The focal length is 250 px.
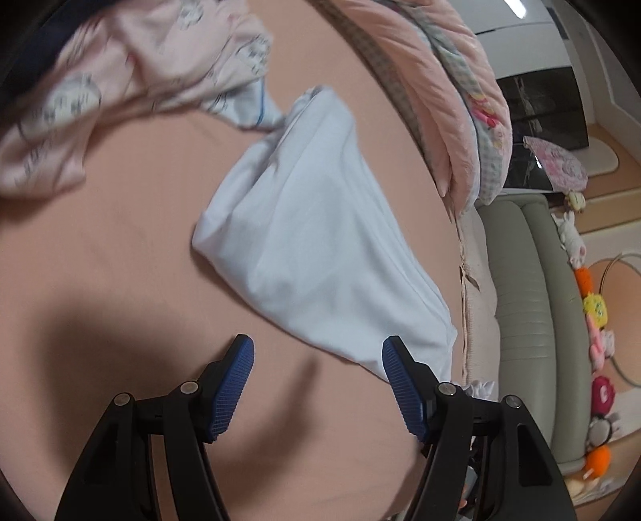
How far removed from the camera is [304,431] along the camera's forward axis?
141mm

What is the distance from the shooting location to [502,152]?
53.2 cm

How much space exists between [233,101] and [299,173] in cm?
8.9

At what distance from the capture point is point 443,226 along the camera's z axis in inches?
23.68

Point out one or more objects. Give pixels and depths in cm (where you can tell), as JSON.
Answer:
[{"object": "whole bed sheet", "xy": [120, 249], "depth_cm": 8.4}, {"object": "pink pyjama garment", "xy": [132, 68]}, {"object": "grey-green sofa", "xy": [533, 305]}, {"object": "rolled pink quilt", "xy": [449, 104], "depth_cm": 44.9}, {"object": "white garment", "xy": [321, 241], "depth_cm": 13.9}]

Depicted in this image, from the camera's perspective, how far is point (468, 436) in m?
0.048

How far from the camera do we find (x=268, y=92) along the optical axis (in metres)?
0.176

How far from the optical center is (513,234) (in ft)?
3.430

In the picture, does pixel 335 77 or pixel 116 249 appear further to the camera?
pixel 335 77

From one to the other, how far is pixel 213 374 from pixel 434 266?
1.498 feet

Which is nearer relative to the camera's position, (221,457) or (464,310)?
(221,457)

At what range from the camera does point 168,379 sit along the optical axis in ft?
0.295

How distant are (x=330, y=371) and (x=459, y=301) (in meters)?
0.596

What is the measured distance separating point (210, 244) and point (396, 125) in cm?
56.2

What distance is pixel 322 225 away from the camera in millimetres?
138

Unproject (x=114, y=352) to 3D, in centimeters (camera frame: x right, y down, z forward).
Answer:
(-8.6, 3.4, 7.4)

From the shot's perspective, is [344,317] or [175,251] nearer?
[175,251]

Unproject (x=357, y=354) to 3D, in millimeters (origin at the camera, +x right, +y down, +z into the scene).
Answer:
(32, 63, 181)
